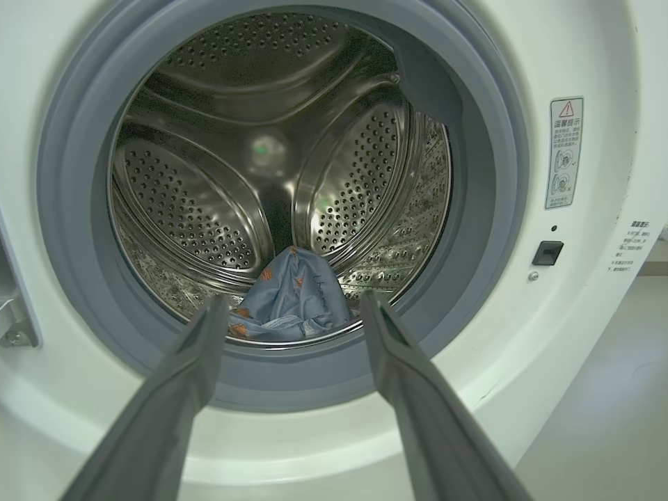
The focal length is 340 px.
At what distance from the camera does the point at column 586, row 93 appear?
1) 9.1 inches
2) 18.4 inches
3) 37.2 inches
1) 9.1 inches
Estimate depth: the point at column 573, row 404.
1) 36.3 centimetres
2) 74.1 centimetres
2) 74.1 centimetres
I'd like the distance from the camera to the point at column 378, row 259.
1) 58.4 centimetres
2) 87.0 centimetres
1) 58.4 centimetres
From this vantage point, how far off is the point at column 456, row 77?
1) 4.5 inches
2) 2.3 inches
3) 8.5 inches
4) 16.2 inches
3) 8.5 inches
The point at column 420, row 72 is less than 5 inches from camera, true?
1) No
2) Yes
1) No
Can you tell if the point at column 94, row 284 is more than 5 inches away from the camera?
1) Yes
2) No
1) Yes
